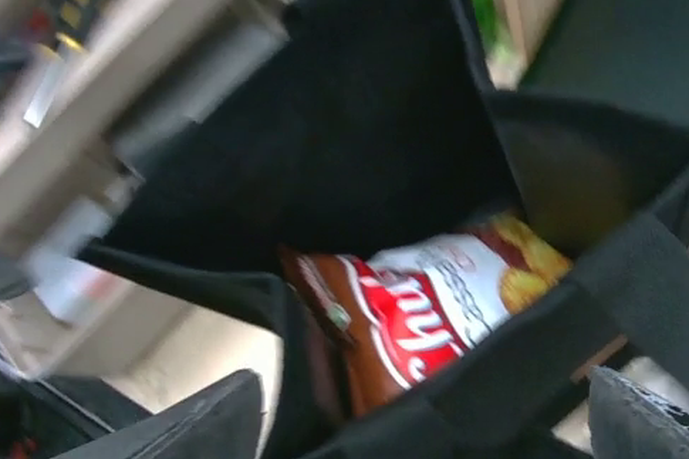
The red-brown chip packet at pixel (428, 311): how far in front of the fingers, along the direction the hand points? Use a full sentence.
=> Along the gripper's pointing direction, the red-brown chip packet at pixel (428, 311) lies ahead of the fingertips by 16.4 cm.
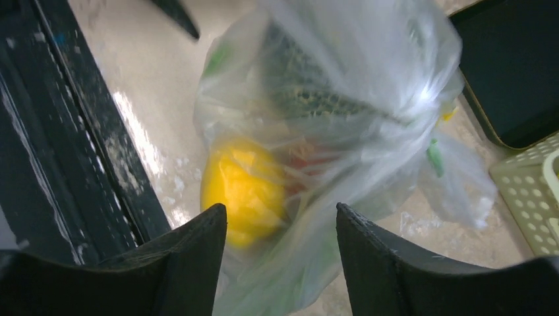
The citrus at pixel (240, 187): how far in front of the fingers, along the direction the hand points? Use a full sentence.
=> Along the gripper's pointing direction, the citrus at pixel (240, 187) lies ahead of the fingertips by 4.1 cm.
